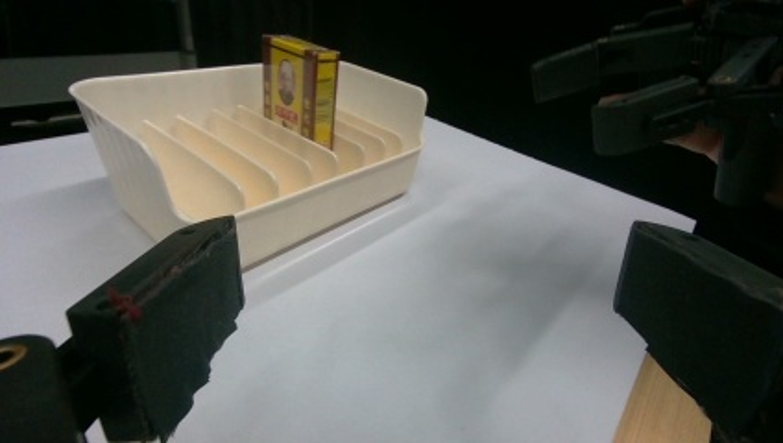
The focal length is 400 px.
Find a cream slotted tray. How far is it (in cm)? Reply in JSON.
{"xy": [277, 226], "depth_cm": 26.1}
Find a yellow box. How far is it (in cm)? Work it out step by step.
Position in the image: (301, 87)
Edges: (294, 129), (301, 41)
Size in pixels = sqrt((301 - 294)**2 + (129 - 41)**2) = 88 px
True size ~ 6.3 cm
Depth = focal length * true size / size in pixels = 400 * 6.3 / 88 = 28.6 cm
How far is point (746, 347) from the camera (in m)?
0.060
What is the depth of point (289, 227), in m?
0.271
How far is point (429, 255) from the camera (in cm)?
30.8
